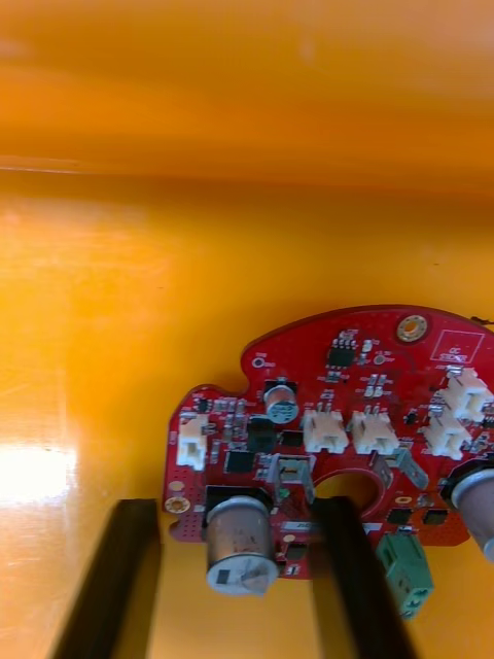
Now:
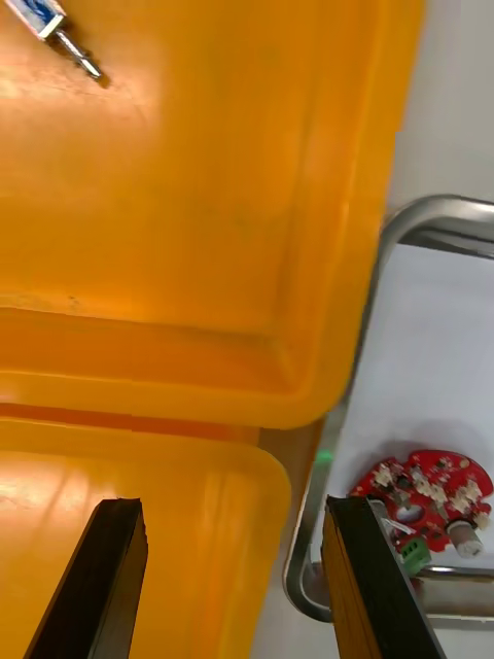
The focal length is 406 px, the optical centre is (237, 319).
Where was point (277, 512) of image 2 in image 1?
out of view
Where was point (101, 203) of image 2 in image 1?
out of view
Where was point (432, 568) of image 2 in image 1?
out of view
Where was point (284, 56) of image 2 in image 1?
out of view
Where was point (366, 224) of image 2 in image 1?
out of view
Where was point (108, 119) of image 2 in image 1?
out of view
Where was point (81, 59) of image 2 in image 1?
out of view
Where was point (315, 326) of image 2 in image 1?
out of view
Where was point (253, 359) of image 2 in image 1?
out of view
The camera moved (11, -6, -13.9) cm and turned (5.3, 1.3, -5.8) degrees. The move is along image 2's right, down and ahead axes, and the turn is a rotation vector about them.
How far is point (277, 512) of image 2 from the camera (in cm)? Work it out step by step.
Match in image 1: out of view, so can't triangulate
Estimated depth: about 18.0 cm
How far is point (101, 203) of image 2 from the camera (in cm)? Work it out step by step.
Match in image 1: out of view, so can't triangulate
Estimated depth: about 20.1 cm
